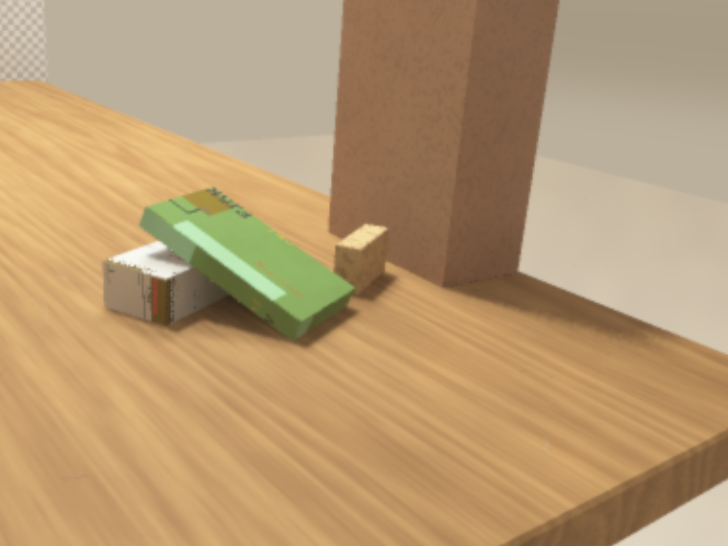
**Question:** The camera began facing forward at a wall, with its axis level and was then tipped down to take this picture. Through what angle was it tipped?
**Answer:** roughly 19°

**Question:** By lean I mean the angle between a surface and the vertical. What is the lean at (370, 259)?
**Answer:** roughly 0°

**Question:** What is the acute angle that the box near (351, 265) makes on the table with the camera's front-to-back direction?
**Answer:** roughly 19°

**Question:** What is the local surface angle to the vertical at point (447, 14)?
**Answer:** roughly 0°

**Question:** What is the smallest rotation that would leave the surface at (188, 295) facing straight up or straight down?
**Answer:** roughly 90°

